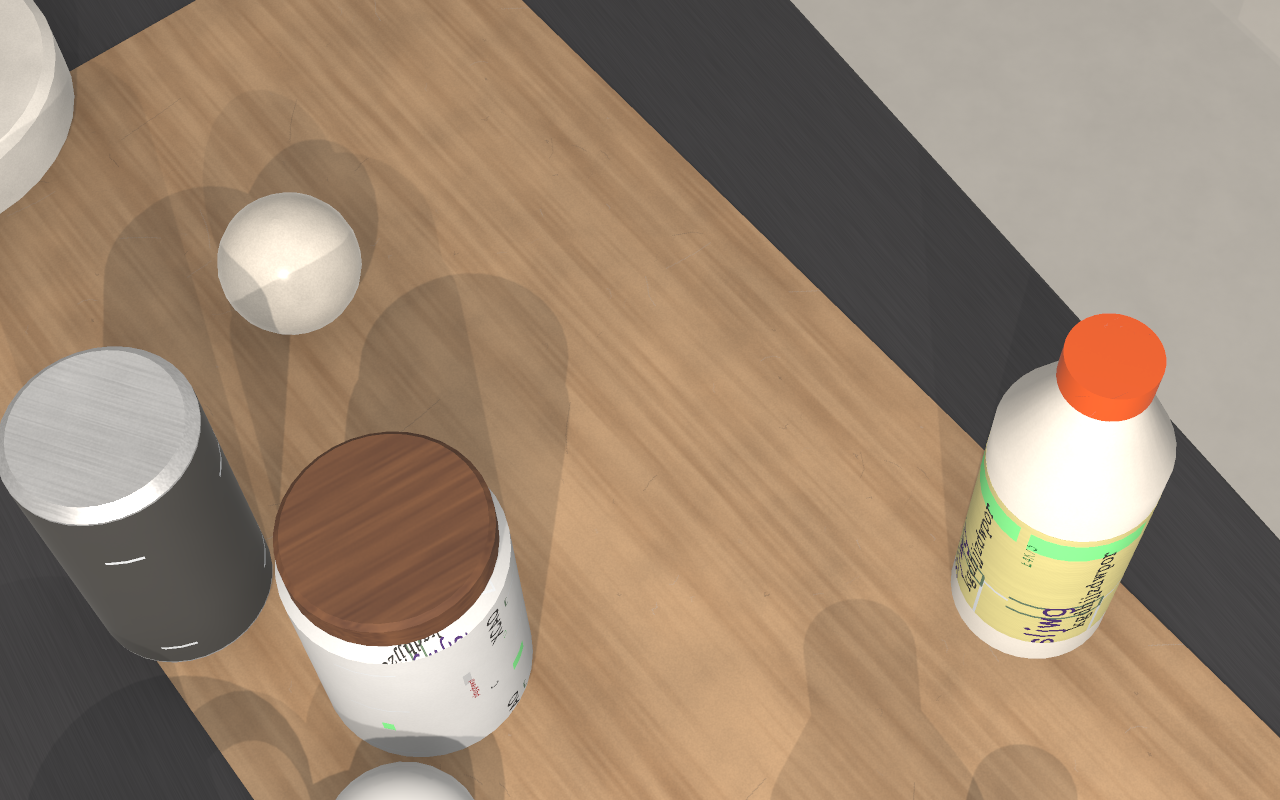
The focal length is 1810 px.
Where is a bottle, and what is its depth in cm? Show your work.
Pixel: (1065, 490)
Edges: (986, 447), (1147, 521)
Apparent span = √((1147 − 986)² + (521 − 447)²) = 177 px
Actual span ≈ 5.5 cm
Depth = focal length × actual span ÷ apparent span = 1810 × 5.5 ÷ 177 = 56.2 cm
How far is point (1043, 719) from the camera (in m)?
0.650
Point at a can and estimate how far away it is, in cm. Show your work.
Pixel: (137, 501)
Edges: (59, 561), (220, 446)
Apparent span = √((220 − 59)² + (561 − 446)²) = 198 px
Actual span ≈ 6.4 cm
Depth = focal length × actual span ÷ apparent span = 1810 × 6.4 ÷ 198 = 58.5 cm
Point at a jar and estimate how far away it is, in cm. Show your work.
Pixel: (405, 592)
Edges: (303, 644), (511, 542)
Apparent span = √((511 − 303)² + (644 − 542)²) = 232 px
Actual span ≈ 7.3 cm
Depth = focal length × actual span ÷ apparent span = 1810 × 7.3 ÷ 232 = 57.0 cm
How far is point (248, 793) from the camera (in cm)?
64.8
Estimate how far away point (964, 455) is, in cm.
70.5
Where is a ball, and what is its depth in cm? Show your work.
Pixel: (289, 263)
Edges: (225, 231), (353, 295)
Apparent span = √((353 − 225)² + (295 − 231)²) = 143 px
Actual span ≈ 5.5 cm
Depth = focal length × actual span ÷ apparent span = 1810 × 5.5 ÷ 143 = 69.6 cm
